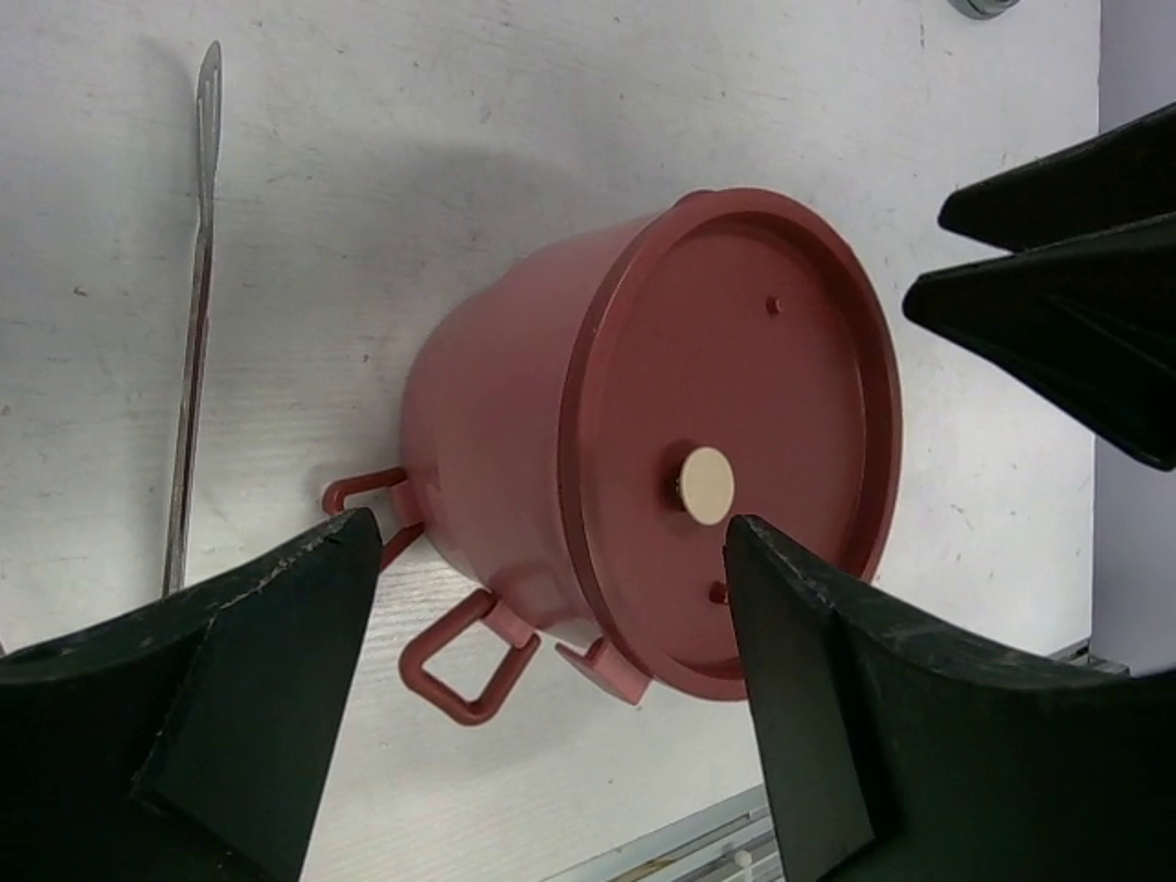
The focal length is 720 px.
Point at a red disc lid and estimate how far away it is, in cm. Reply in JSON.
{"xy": [732, 390], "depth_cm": 21.1}
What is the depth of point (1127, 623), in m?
0.682
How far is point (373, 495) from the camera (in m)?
0.285
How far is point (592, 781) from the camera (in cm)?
35.3
